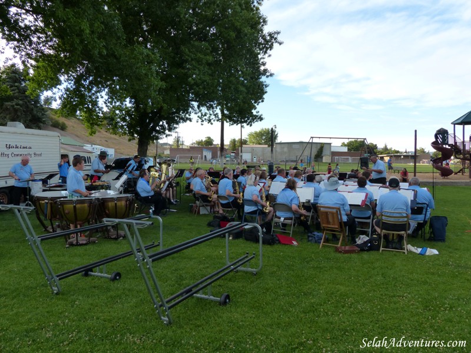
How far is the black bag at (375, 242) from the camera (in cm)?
686.7
